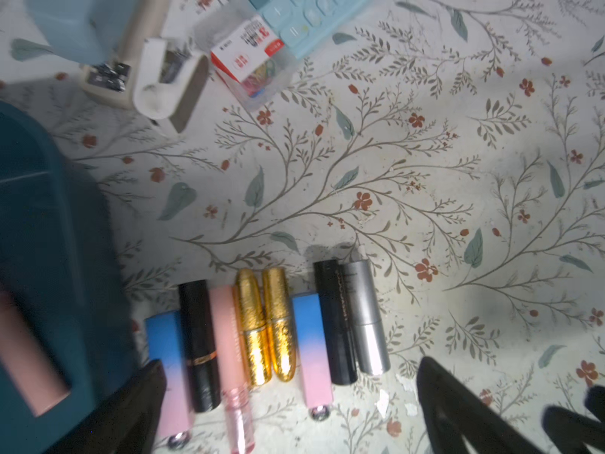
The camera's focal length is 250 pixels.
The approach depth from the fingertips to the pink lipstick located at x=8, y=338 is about 1.9in.
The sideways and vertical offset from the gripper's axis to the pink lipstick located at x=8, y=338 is 6.9in to the left and 1.6in down.
